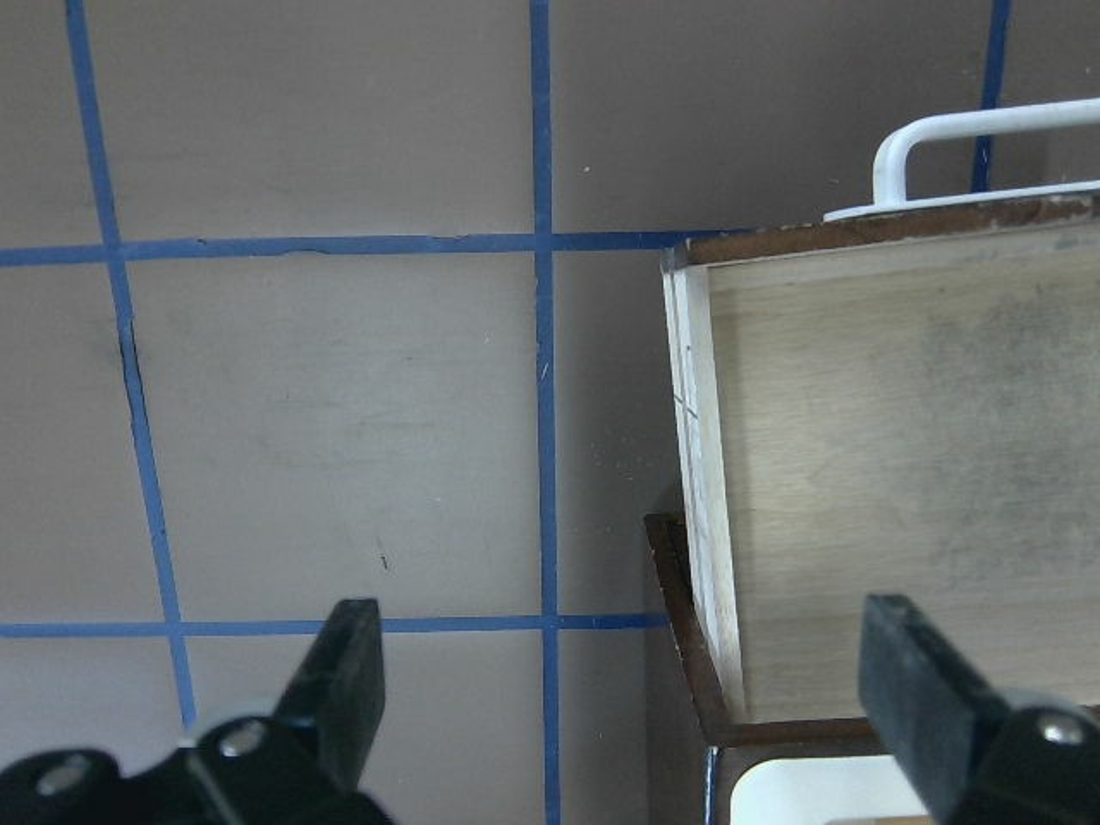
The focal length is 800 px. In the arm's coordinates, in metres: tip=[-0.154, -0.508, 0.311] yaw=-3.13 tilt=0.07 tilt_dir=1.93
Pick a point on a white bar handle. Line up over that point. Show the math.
White bar handle: pixel (1075, 112)
Where the gripper would land: (583, 333)
Gap right in the picture: about 0.180 m
Gap up in the picture: about 0.104 m
Picture right, in the arm's axes = (cos(yaw), sin(yaw)) = (cos(-3.13), sin(-3.13)) = (-1.000, -0.012)
Picture up, in the arm's axes = (-sin(yaw), cos(yaw)) = (0.012, -1.000)
Move = gap right * picture right + gap up * picture up = 0.180 * (-1.000, -0.012) + 0.104 * (0.012, -1.000) = (-0.179, -0.106) m
Goal = tip + move = (-0.154, -0.508) + (-0.179, -0.106) = (-0.333, -0.614) m
Distance to move = sqrt((-0.179)^2 + (-0.106)^2) = 0.208 m
Lined up before the move (within 0.02 m)? 0.208 >= 0.02, so no
